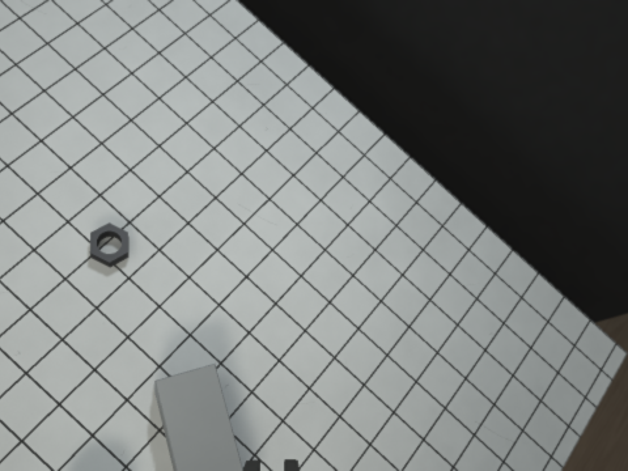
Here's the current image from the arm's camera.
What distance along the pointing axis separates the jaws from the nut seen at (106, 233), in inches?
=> 11.4 inches
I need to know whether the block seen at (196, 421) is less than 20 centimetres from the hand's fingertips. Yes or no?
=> No
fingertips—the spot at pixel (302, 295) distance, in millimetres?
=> 316 millimetres
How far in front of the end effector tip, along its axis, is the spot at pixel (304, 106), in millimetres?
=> 405 millimetres
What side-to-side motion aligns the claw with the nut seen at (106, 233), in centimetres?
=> 13.3 centimetres to the left
